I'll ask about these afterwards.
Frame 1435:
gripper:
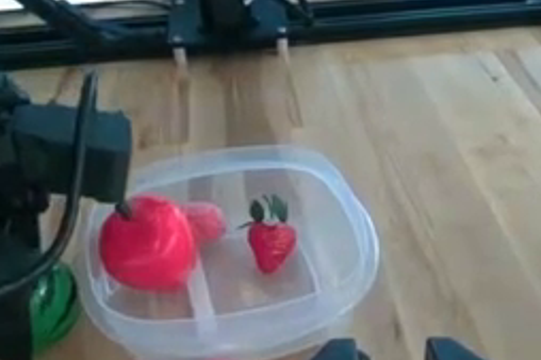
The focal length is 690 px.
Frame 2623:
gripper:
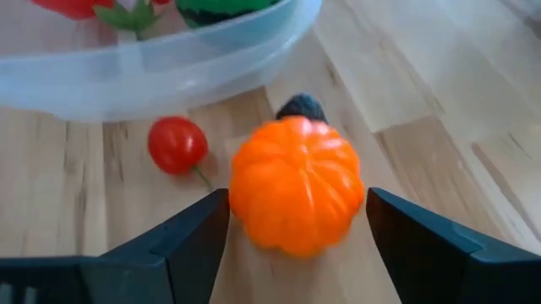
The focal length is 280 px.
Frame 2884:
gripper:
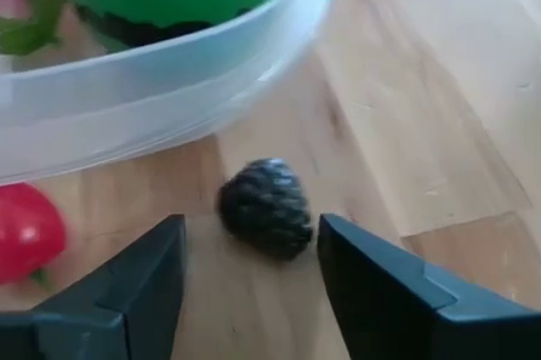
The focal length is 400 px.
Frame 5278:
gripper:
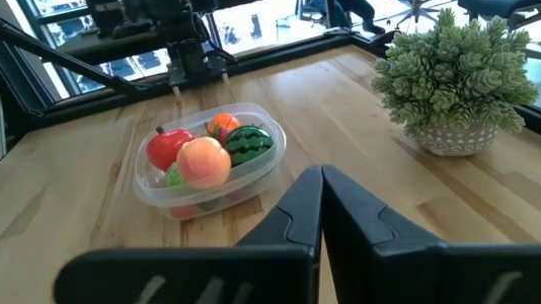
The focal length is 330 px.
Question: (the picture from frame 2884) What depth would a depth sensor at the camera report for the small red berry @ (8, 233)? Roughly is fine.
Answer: About 4 inches.

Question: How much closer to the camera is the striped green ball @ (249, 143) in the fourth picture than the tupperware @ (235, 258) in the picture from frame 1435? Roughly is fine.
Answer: 4 inches.

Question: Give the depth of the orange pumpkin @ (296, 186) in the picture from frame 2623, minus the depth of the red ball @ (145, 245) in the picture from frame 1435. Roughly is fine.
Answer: -13 inches.

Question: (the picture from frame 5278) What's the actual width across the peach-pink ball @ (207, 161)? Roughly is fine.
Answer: About 2 inches.

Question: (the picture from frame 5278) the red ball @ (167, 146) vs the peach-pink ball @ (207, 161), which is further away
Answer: The red ball.

